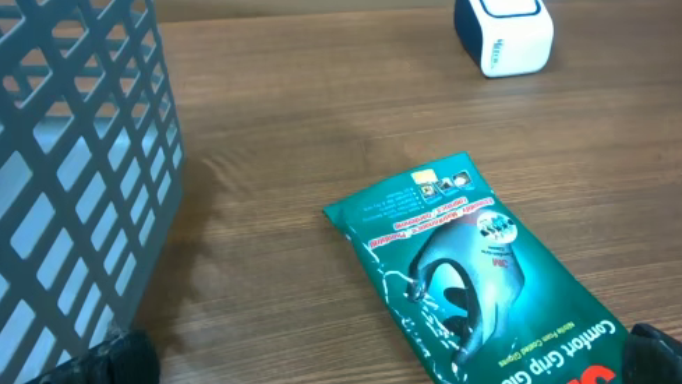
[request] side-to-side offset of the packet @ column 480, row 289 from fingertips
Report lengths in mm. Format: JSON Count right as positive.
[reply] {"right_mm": 61}
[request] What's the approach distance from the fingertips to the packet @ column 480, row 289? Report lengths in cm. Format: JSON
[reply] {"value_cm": 17.7}
